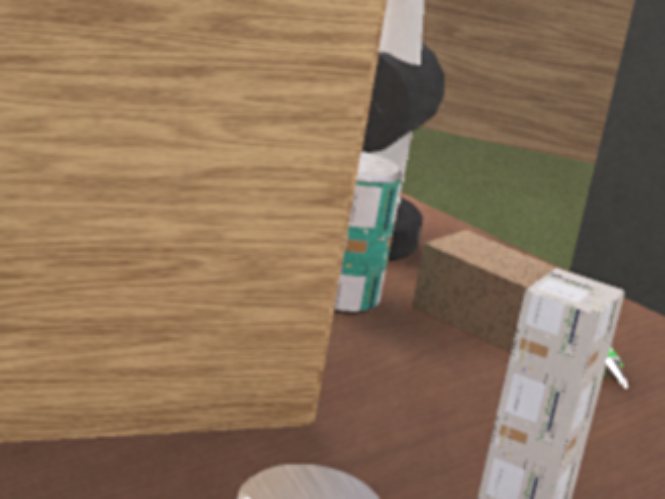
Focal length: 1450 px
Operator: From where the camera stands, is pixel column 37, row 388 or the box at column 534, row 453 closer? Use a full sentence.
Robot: Depth-wise, of pixel column 37, row 388 and the box at column 534, row 453, the nearer is the box at column 534, row 453.
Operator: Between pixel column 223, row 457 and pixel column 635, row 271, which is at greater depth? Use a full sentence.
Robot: Ranking pixel column 223, row 457 and pixel column 635, row 271 by depth, the farther comes out as pixel column 635, row 271.
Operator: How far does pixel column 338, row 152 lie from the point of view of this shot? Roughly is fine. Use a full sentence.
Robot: Pixel column 338, row 152 is at a depth of 930 millimetres.
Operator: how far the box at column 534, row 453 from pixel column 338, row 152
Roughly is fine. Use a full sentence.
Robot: The distance of the box at column 534, row 453 from pixel column 338, row 152 is about 261 millimetres.
